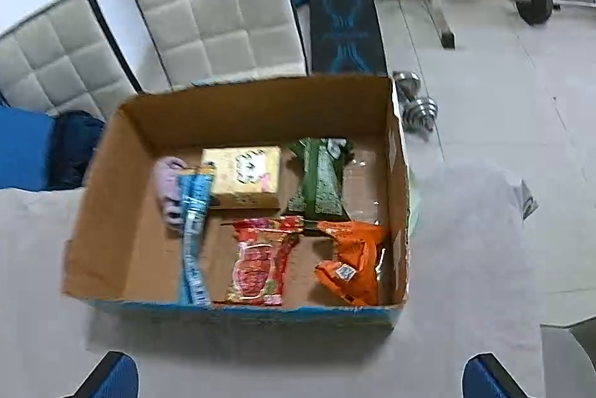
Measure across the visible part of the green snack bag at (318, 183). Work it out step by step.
Actual size ≈ 9.1 cm
Endpoints: (316, 220), (321, 138)
Size in the image = √((321 − 316)² + (220 − 138)²) = 82 px
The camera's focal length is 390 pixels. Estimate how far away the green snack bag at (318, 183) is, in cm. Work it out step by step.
Distance from the camera = focal length × actual size / size in the image = 390 × 9.1 / 82 = 43.3 cm
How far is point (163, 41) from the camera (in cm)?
91.4
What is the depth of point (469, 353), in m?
0.37
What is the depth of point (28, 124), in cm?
83.5
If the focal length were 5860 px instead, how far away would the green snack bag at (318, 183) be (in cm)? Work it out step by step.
Distance from the camera = focal length × actual size / size in the image = 5860 × 9.1 / 82 = 650.3 cm
